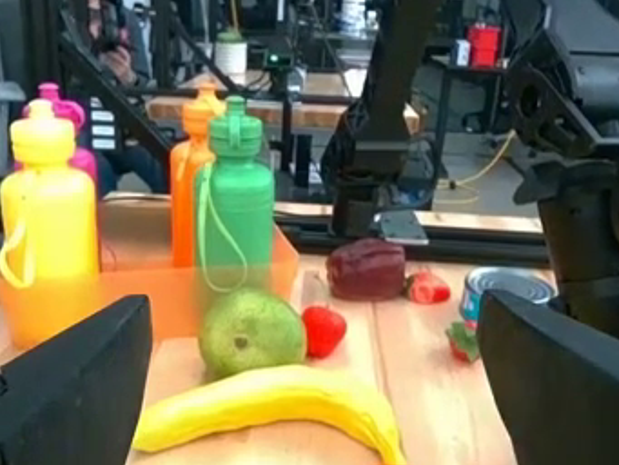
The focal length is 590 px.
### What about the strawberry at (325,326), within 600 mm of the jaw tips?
Yes

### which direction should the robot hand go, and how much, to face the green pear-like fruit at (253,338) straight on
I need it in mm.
26 mm left, then 170 mm down

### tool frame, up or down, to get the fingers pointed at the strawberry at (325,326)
Down

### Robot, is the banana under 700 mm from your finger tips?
Yes

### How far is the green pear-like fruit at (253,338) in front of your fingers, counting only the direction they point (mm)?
Approx. 270 mm

